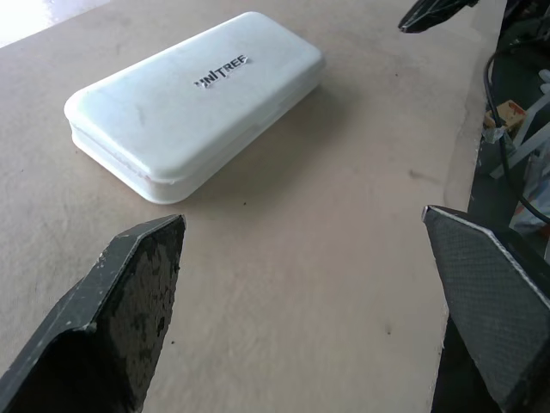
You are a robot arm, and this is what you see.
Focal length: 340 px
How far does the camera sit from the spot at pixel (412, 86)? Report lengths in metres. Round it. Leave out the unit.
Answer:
0.33
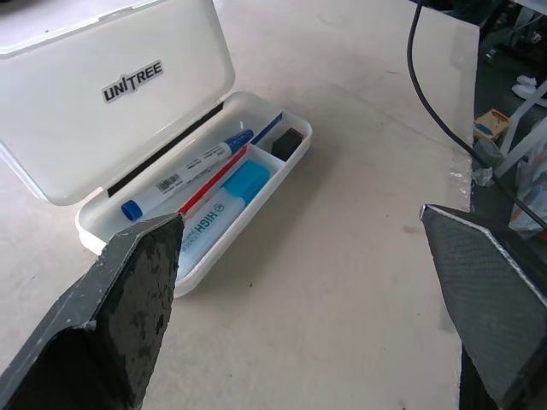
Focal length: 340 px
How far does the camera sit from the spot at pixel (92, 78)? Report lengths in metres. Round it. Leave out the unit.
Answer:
0.21
